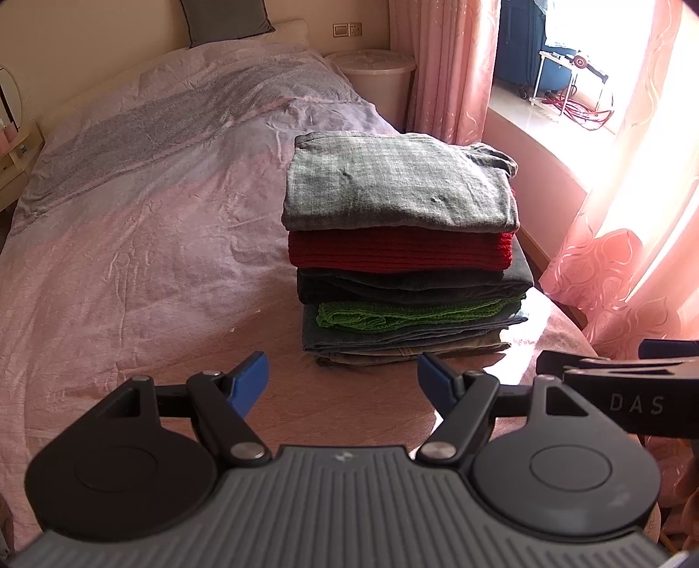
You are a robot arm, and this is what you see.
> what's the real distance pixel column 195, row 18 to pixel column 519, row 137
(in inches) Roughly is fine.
approximately 60 inches
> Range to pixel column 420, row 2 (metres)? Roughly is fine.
approximately 1.04 metres
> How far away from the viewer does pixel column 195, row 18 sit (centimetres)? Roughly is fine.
approximately 103 centimetres
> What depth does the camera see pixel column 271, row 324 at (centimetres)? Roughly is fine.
approximately 52 centimetres
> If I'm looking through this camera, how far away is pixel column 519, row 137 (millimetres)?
approximately 1051 millimetres
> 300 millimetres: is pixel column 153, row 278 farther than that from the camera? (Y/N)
Y
